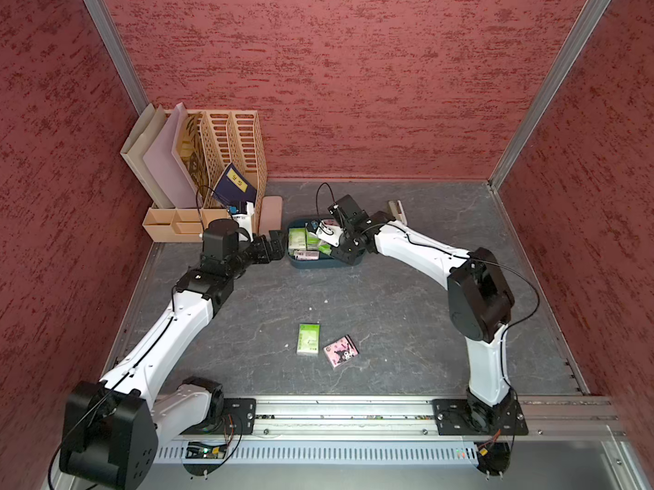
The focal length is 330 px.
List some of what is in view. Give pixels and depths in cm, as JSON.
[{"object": "pink tissue pack bottom", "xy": [344, 348], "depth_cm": 82.7}, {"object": "aluminium front rail", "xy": [572, 415], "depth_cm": 77.5}, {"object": "lilac folder", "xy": [160, 158], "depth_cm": 92.0}, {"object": "beige folder", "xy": [139, 141], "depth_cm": 90.4}, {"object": "dark blue booklet", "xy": [232, 188], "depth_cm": 106.8}, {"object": "gold patterned book", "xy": [189, 151], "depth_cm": 101.8}]
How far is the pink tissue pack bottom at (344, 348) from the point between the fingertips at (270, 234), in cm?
33.8
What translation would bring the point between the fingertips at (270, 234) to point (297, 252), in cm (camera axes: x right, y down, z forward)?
5.4, 6.3, 14.7
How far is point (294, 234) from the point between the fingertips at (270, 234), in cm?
17.7
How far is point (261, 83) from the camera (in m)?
0.97
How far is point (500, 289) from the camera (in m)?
0.55
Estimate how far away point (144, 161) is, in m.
0.87
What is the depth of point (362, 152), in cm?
117.5
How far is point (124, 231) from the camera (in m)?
0.95
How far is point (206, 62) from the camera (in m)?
0.93
